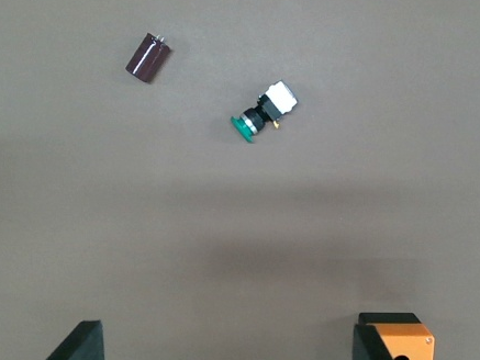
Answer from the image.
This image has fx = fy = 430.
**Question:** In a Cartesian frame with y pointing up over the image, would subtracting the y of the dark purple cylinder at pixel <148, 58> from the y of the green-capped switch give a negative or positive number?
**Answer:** negative

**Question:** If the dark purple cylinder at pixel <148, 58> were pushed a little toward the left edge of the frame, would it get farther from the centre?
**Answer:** yes

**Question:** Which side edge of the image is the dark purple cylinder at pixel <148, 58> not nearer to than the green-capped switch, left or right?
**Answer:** right

